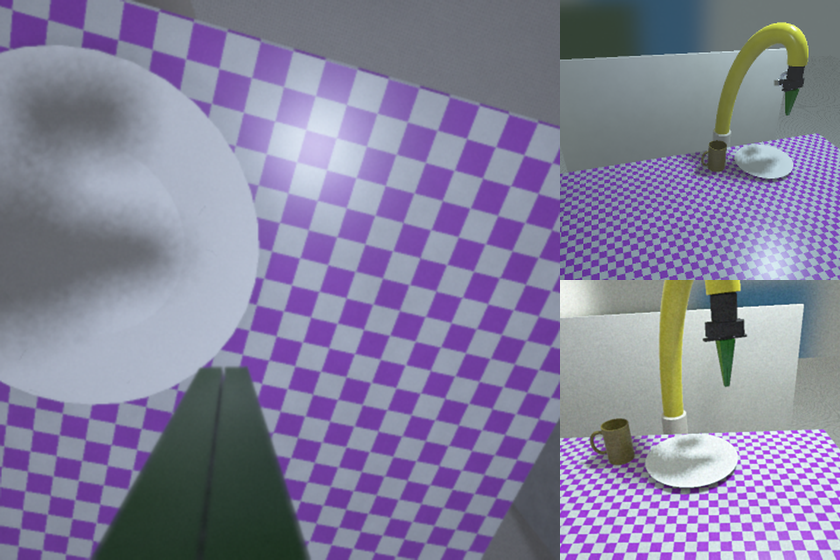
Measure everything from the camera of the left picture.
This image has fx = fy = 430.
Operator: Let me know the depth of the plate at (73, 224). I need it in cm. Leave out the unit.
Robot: 28.7
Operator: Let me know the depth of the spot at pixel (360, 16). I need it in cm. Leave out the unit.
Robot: 109.3
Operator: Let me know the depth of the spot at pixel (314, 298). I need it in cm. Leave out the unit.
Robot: 32.7
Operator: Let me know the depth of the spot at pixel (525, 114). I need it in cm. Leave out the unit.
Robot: 121.2
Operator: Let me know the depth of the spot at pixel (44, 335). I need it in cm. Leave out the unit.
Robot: 30.7
